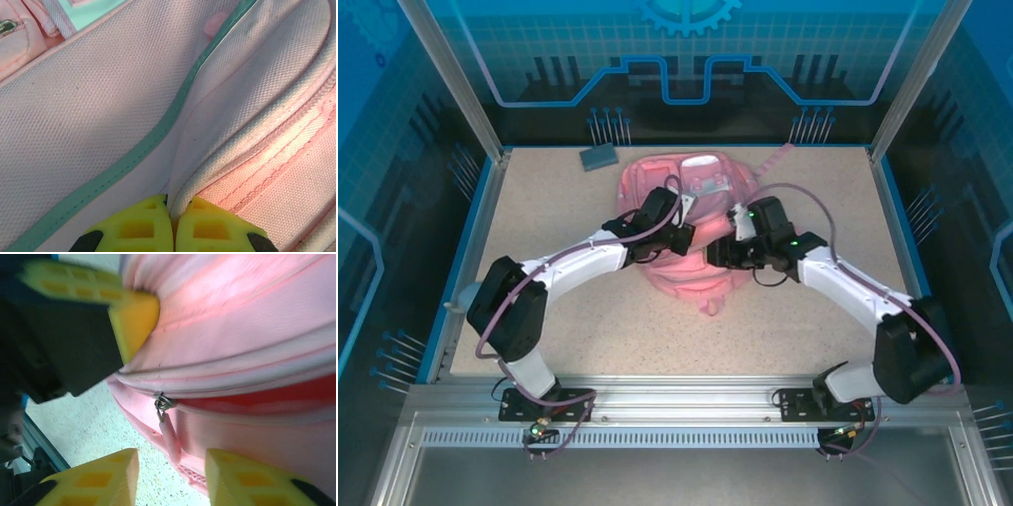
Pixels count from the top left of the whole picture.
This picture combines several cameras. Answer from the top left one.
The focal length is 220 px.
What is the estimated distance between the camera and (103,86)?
0.134 meters

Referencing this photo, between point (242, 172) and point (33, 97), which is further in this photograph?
point (33, 97)

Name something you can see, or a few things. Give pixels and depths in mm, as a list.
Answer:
- teal piping (131, 156): 127 mm

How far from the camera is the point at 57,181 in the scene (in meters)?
0.124

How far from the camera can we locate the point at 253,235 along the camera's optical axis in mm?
60

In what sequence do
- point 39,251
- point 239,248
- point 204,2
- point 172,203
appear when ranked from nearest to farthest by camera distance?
point 239,248
point 172,203
point 39,251
point 204,2

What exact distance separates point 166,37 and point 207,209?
0.109 m

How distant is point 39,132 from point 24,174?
0.024 metres

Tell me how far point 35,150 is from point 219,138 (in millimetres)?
106

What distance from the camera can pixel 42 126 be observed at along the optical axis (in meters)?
0.130

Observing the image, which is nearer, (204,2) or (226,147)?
(226,147)

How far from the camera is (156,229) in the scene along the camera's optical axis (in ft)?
0.212

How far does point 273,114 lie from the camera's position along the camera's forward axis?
0.080 meters

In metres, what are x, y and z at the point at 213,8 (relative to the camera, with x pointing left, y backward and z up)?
(-0.029, -0.139, 0.074)

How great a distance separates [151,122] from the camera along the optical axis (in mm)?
134

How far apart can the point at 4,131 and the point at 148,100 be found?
0.084 metres

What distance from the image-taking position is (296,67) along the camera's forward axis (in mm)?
83

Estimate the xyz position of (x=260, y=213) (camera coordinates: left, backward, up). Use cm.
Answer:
(-4.3, -10.1, -4.1)
